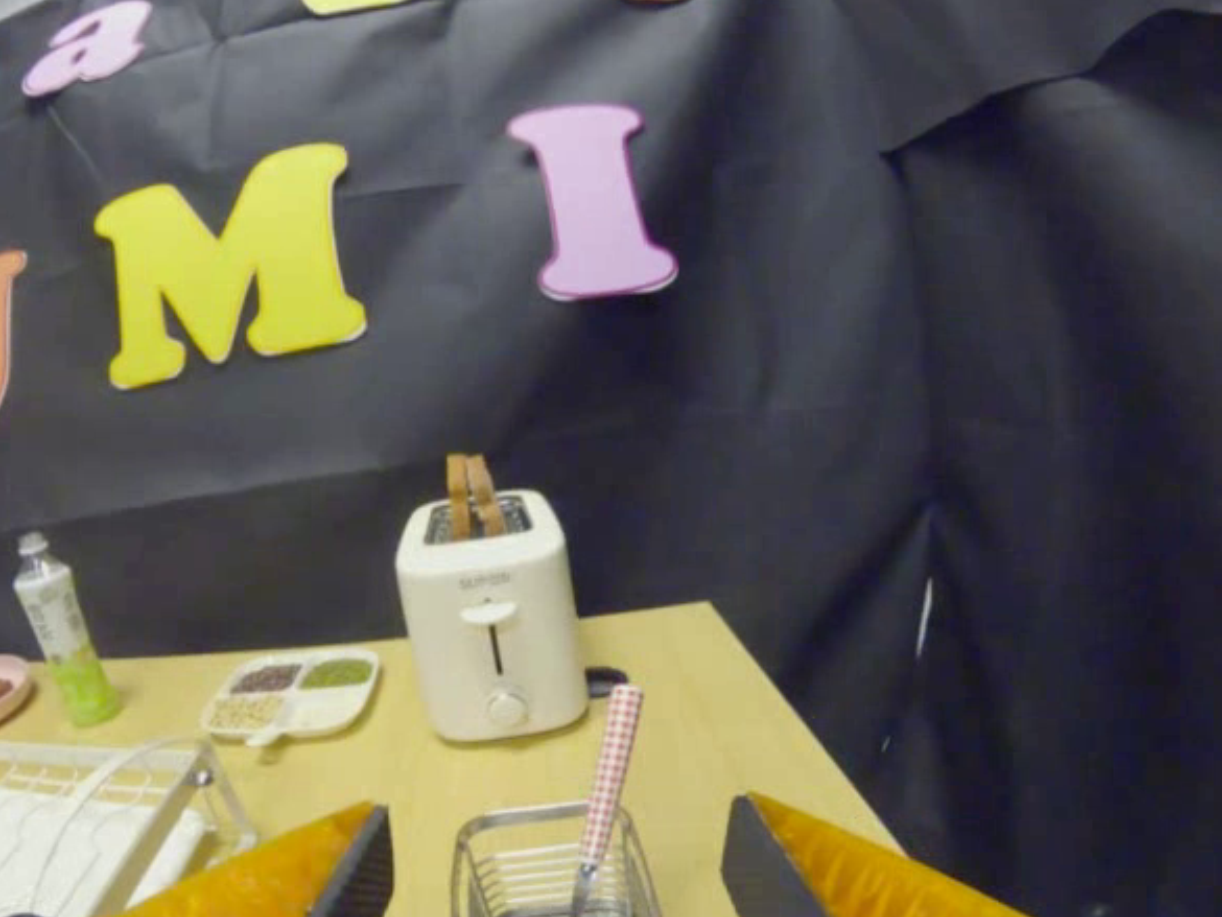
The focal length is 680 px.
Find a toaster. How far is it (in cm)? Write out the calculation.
Location: (485, 583)
Endpoints: (408, 630), (575, 603)
Apparent span = √((575 − 408)² + (630 − 603)²) = 169 px
Actual span ≈ 11.9 cm
Depth = focal length × actual span ÷ apparent span = 680 × 11.9 ÷ 169 = 47.9 cm
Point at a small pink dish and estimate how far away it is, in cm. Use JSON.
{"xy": [3, 667], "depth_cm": 63.5}
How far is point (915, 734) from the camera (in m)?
0.879
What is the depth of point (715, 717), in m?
0.493
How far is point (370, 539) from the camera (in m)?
0.782
